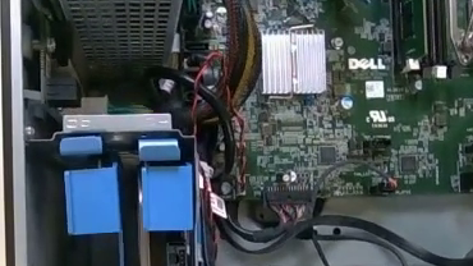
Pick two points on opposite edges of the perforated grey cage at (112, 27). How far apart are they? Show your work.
True size ~ 4.9 cm
Edge pixels: (75, 28), (176, 27)
Size in pixels = sqrt((176 - 75)**2 + (28 - 27)**2) = 101 px
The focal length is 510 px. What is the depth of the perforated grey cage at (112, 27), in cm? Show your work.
Depth = focal length * true size / size in pixels = 510 * 4.9 / 101 = 24.7 cm
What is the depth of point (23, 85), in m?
0.21
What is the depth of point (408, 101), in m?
0.35
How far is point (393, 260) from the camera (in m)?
0.36
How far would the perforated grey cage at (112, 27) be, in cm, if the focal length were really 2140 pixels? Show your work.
Depth = focal length * true size / size in pixels = 2140 * 4.9 / 101 = 103.8 cm
